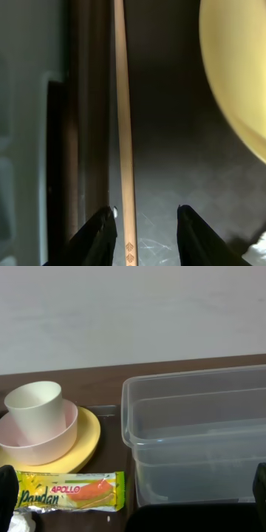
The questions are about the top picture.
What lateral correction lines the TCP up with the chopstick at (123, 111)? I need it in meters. My estimate is 0.011 meters to the left.
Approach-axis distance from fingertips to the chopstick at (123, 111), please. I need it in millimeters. 64 millimeters from the fingertips.
